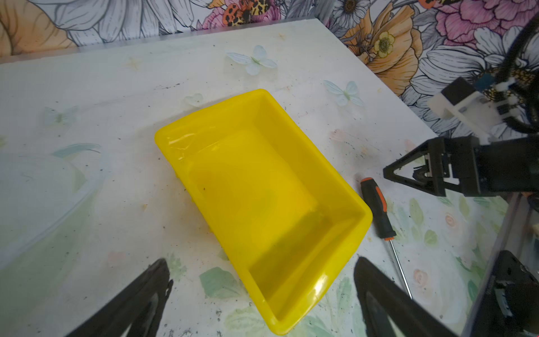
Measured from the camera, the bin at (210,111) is 259 millimetres away.
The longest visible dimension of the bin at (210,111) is 250 millimetres.
